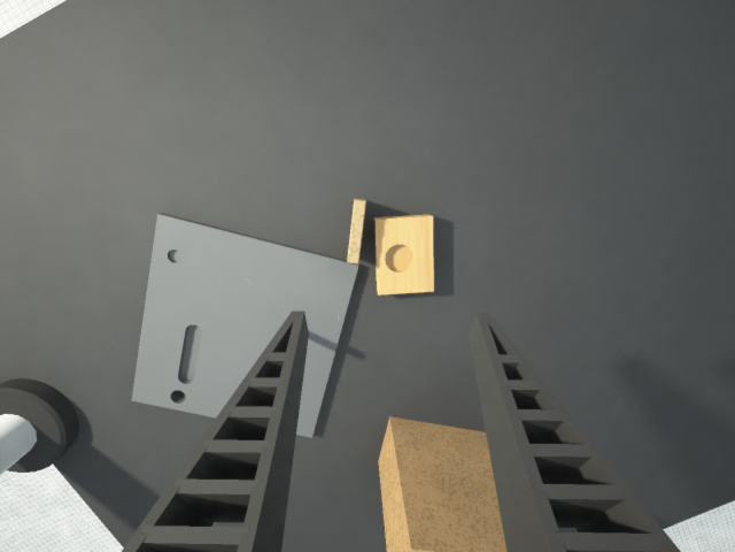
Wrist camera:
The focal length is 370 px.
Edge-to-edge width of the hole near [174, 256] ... 0.5 inches
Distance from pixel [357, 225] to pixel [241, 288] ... 4.7 inches
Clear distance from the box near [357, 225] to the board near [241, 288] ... 0.2 inches
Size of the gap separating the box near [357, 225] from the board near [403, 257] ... 0.4 inches
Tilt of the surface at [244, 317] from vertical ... 90°
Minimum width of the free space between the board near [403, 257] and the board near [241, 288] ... 0.6 inches
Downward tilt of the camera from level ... 76°
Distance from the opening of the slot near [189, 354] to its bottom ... 0.3 inches
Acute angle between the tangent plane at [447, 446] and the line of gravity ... 0°
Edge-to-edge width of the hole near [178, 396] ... 0.6 inches
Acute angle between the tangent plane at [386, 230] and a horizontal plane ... 0°
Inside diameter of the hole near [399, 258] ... 1.0 inches
